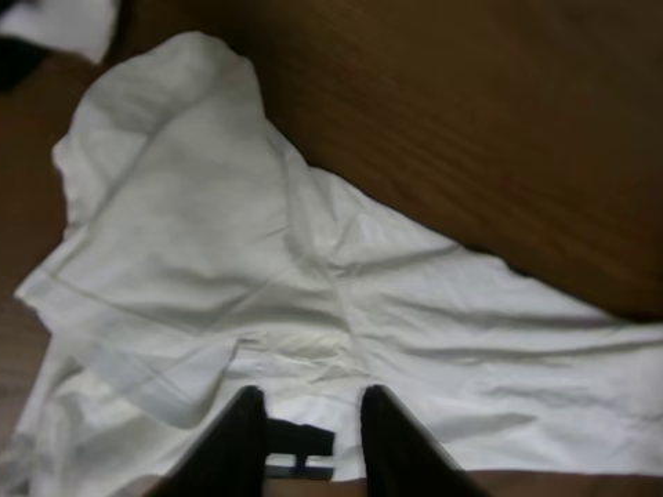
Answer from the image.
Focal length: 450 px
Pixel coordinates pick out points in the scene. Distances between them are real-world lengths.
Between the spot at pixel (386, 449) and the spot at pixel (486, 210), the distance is 35.8 centimeters.
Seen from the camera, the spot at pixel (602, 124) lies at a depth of 46.7 centimeters.
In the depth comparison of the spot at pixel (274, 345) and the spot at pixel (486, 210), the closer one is the spot at pixel (274, 345).
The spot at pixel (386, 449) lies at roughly 6.7 centimeters from the camera.
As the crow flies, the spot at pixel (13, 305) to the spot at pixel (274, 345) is 15.5 centimeters.
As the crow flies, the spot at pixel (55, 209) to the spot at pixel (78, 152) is 3.7 centimeters.
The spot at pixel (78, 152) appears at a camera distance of 25.2 centimeters.
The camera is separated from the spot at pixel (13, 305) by 24.8 centimeters.
